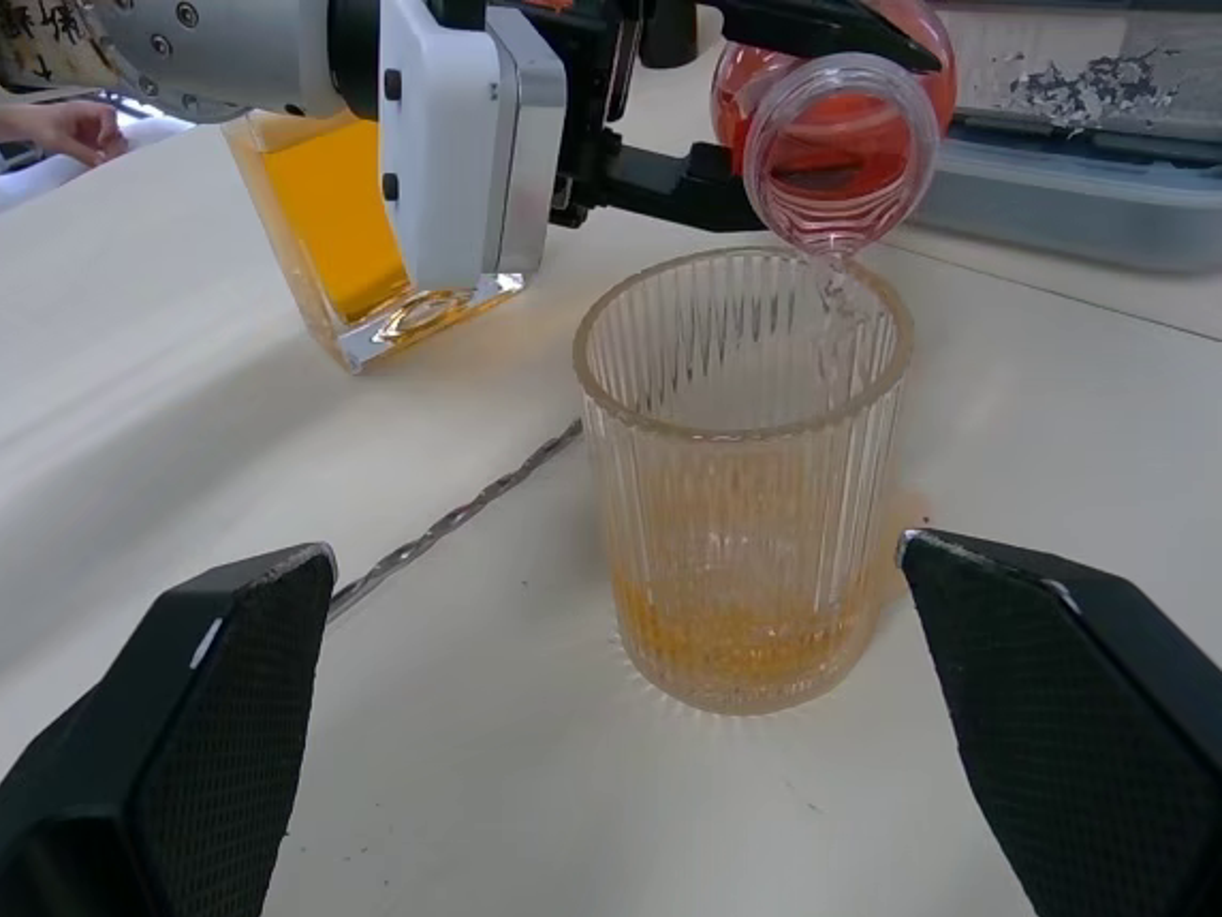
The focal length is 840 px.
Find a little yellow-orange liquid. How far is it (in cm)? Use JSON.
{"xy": [731, 629], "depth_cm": 19.2}
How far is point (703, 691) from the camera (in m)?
0.21
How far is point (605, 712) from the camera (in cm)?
22.0
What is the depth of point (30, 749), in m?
0.06
